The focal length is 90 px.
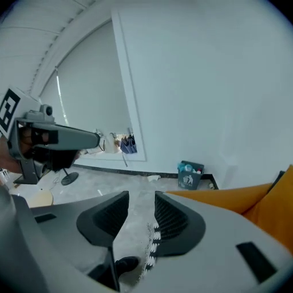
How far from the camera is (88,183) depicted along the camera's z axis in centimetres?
112.2

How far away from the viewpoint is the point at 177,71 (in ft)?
2.161

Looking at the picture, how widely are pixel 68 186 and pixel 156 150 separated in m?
1.505

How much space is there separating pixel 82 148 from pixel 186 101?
931 millimetres

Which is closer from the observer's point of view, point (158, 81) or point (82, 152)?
point (158, 81)

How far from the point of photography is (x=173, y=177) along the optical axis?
3.793ft

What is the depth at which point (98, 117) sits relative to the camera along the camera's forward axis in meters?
1.228

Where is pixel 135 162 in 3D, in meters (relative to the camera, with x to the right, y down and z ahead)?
(-0.157, 0.231, 1.193)

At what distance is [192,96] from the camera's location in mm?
724

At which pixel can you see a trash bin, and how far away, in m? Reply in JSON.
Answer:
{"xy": [190, 175], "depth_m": 0.785}

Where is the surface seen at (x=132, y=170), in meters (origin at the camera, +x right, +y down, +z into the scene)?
(-0.211, 0.371, 1.268)

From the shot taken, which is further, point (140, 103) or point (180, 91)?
point (140, 103)

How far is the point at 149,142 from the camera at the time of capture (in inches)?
40.39

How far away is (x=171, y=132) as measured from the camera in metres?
0.919

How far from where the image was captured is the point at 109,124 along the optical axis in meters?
1.233

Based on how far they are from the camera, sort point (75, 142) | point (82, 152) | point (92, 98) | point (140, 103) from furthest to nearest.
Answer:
point (82, 152), point (92, 98), point (140, 103), point (75, 142)

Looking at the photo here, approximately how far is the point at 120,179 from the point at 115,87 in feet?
4.315

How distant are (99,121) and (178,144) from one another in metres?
1.229
